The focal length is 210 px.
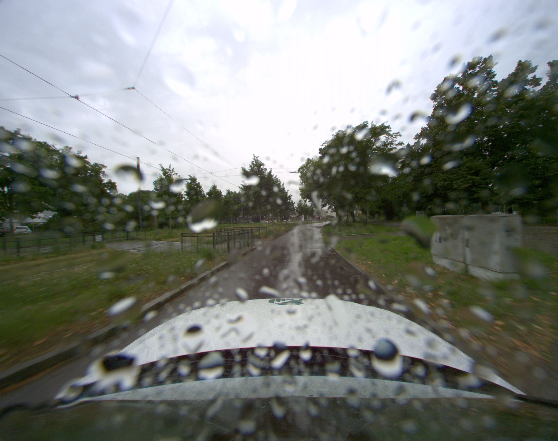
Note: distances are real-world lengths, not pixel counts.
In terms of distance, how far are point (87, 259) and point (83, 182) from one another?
67.9ft

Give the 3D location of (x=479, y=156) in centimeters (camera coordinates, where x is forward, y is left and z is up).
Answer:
(1638, -1539, 485)

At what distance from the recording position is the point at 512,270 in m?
3.99

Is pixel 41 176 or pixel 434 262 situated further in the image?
pixel 41 176

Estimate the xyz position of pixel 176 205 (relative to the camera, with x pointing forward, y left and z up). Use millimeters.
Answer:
(22614, 11516, 1513)

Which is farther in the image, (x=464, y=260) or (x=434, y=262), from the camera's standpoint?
(x=434, y=262)

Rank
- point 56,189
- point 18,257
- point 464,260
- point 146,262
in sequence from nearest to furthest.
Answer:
1. point 464,260
2. point 146,262
3. point 18,257
4. point 56,189

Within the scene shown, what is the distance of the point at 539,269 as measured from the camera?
4.52 metres

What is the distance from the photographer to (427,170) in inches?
789

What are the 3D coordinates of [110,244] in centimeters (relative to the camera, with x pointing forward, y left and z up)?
(1468, 1214, -178)

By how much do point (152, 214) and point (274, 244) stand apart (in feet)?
99.5

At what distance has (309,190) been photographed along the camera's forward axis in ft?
135

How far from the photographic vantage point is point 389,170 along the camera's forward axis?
23.8 meters

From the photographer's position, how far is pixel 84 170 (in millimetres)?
23243

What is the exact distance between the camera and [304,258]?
27.0 ft

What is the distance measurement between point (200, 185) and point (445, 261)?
2729 centimetres

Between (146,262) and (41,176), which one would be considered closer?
(146,262)

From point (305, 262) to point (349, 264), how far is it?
1508mm

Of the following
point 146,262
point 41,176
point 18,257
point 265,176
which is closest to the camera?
point 146,262

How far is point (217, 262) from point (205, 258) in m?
0.42

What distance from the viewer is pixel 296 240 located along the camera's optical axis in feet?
50.9

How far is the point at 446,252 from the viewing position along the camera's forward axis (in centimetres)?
535

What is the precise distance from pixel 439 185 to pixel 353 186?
8117mm
